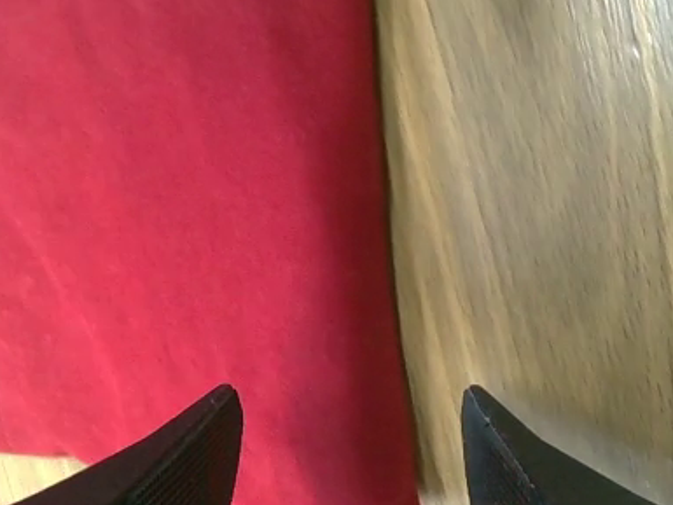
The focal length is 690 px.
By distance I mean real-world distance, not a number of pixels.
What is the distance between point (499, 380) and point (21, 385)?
0.191 meters

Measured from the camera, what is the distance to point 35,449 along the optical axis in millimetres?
268

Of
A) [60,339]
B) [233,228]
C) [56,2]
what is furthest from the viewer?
[60,339]

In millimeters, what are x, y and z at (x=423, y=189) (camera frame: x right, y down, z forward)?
(20, -14, 157)

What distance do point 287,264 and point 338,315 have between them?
0.060 ft

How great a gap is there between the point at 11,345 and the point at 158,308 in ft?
0.294

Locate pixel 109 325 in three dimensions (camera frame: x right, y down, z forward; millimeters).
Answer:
(-71, 23, 219)

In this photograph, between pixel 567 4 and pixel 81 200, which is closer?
pixel 567 4

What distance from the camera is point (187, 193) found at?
7.36 inches

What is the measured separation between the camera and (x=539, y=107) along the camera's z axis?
0.138 m

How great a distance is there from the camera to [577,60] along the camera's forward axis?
0.131m

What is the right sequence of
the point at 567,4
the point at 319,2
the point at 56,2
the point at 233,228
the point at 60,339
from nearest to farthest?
1. the point at 567,4
2. the point at 319,2
3. the point at 233,228
4. the point at 56,2
5. the point at 60,339

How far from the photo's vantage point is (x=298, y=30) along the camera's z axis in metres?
0.162

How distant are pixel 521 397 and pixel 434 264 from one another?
36mm

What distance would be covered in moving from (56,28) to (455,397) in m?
0.155

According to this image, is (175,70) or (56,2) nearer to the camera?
(175,70)

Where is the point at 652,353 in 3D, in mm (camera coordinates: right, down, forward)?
(62, 20, 130)

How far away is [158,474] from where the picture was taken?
0.094 metres

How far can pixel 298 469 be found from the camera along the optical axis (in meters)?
0.177

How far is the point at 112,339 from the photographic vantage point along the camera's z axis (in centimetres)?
21.9

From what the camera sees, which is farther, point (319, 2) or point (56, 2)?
point (56, 2)

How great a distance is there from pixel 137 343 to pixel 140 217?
0.130 feet

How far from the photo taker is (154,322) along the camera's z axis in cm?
20.5
